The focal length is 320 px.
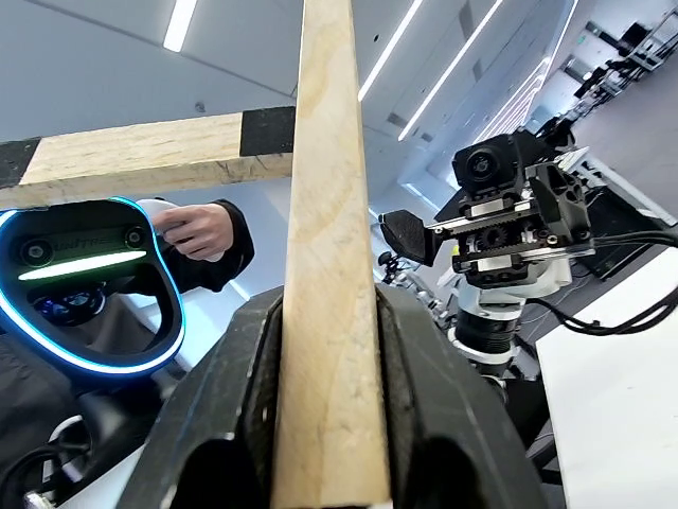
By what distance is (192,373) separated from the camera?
0.064 m

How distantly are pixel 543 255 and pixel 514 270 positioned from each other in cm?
2.5

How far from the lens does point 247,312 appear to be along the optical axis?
0.070 meters

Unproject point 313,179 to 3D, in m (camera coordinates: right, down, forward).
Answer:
(-0.006, -0.027, 0.093)

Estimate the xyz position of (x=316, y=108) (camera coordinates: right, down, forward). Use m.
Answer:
(-0.006, -0.053, 0.103)

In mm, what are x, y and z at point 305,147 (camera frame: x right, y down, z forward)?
(-9, -39, 98)

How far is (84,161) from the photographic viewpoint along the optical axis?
126 millimetres

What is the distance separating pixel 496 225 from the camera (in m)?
0.245

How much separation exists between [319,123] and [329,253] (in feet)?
0.153

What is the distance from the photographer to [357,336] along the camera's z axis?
6.9 centimetres

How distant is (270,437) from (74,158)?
135 millimetres

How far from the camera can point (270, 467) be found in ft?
0.209

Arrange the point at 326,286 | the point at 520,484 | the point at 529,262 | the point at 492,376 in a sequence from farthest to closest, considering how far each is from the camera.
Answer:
1. the point at 492,376
2. the point at 529,262
3. the point at 326,286
4. the point at 520,484

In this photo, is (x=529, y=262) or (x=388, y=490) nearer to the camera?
(x=388, y=490)

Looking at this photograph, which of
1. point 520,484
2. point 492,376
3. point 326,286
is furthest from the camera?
point 492,376

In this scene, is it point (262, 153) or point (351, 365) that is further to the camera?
point (262, 153)

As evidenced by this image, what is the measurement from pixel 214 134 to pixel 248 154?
0.063 feet

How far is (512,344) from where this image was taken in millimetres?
349

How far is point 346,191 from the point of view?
3.51 inches

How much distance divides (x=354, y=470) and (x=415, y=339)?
2.7 centimetres

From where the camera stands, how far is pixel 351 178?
9.2 centimetres
